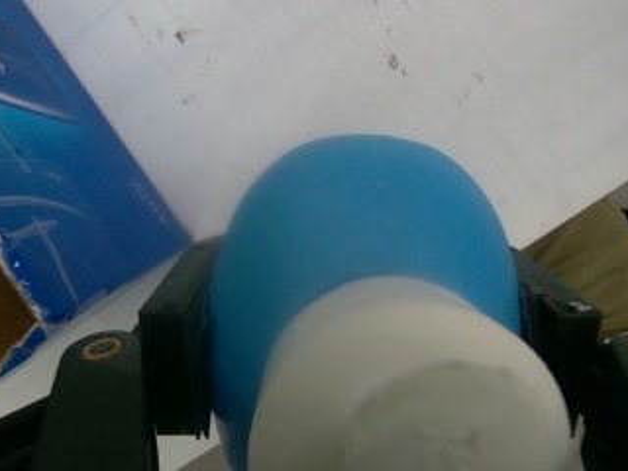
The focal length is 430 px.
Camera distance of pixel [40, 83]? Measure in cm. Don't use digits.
Twenty-three centimetres.
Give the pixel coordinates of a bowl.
No bowl in this image.
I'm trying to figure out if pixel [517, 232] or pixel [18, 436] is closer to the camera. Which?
Pixel [18, 436].
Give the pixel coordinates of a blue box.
[8, 156]
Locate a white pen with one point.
Not in this picture.
